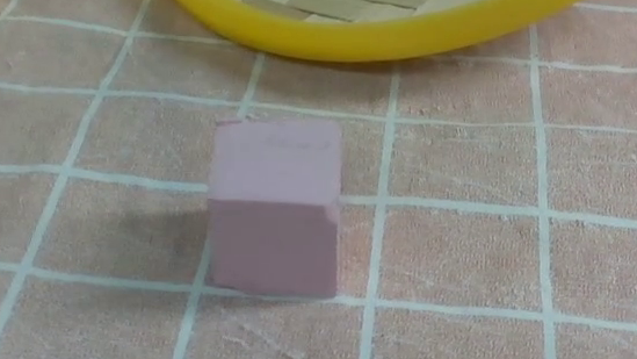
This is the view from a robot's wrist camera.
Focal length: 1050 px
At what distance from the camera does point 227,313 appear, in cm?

28.4

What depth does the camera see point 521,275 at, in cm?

29.4

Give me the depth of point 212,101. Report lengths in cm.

35.3

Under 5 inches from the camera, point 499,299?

No

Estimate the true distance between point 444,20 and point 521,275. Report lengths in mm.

89

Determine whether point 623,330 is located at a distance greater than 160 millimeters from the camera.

Yes

